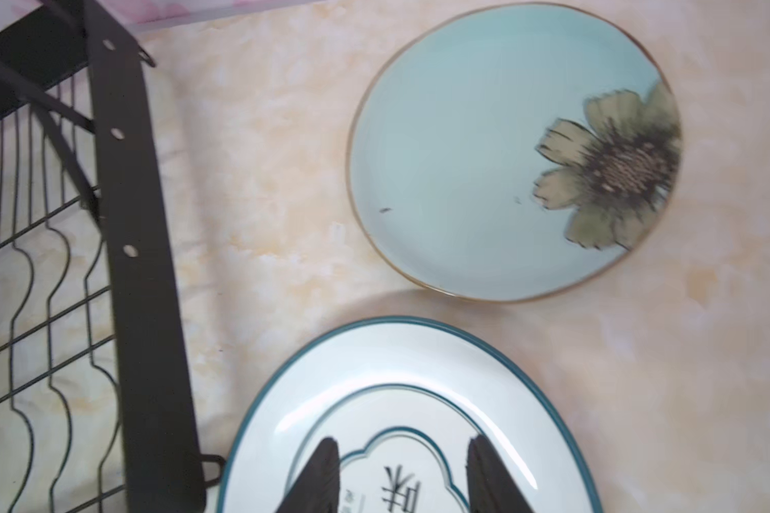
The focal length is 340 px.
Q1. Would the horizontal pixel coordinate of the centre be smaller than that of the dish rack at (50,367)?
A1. no

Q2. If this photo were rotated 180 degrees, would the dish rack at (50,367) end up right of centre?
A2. yes

